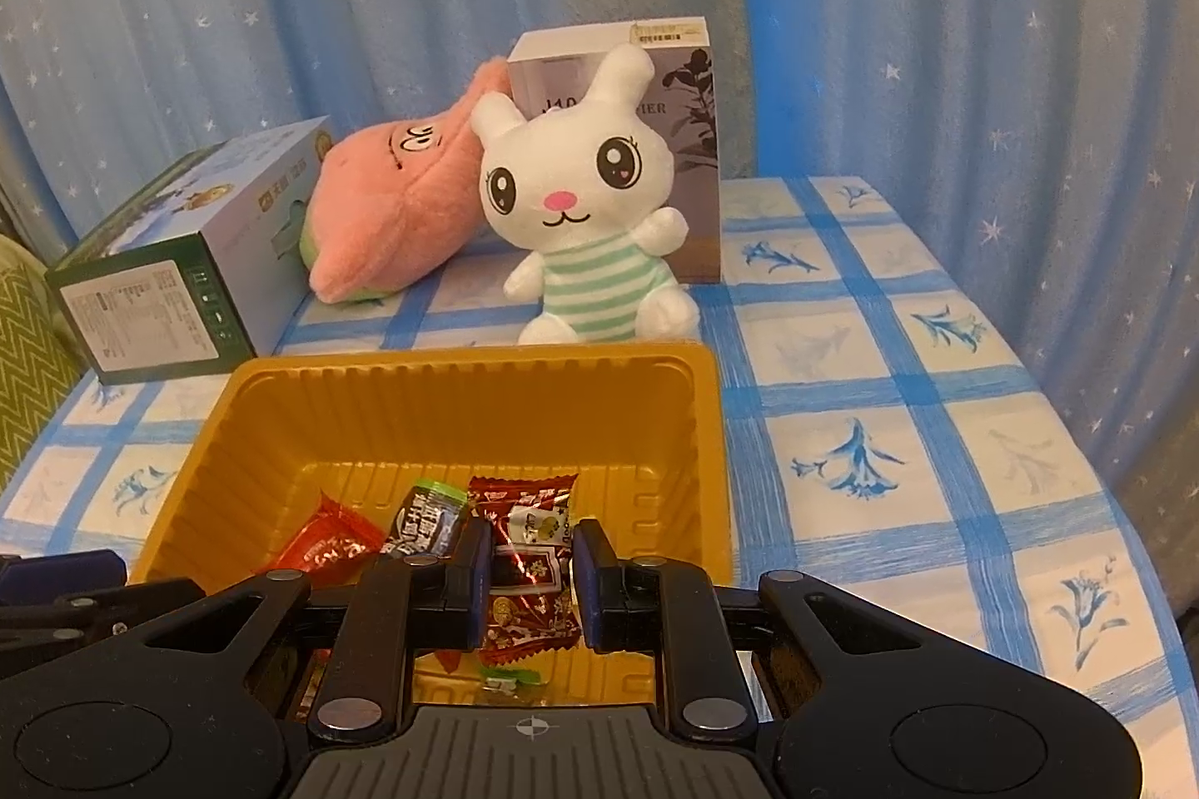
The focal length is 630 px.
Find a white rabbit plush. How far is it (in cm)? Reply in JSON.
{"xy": [576, 186], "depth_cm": 34.0}
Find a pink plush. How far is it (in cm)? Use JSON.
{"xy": [396, 201], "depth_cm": 44.5}
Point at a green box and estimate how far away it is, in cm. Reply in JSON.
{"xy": [188, 280], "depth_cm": 41.5}
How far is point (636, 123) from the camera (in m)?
0.34
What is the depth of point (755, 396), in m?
0.36
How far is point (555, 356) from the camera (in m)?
0.30
